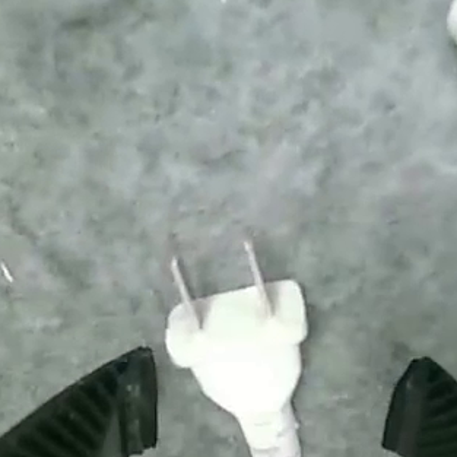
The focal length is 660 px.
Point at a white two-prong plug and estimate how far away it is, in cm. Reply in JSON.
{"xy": [238, 336], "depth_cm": 12.6}
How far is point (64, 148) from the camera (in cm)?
12.0
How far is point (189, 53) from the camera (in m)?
0.110
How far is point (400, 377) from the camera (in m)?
0.127
